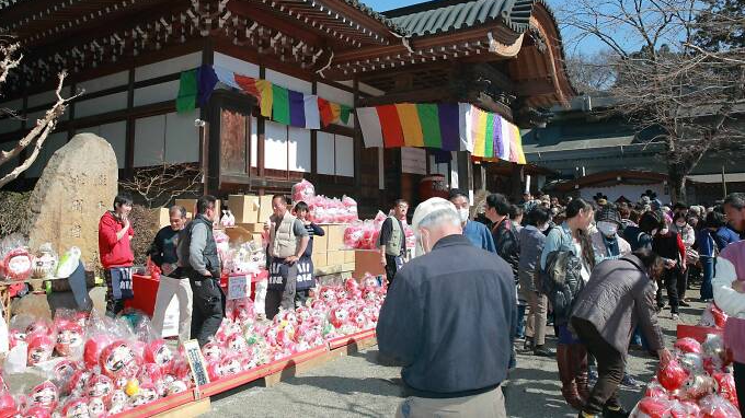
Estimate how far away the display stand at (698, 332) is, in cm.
414.1
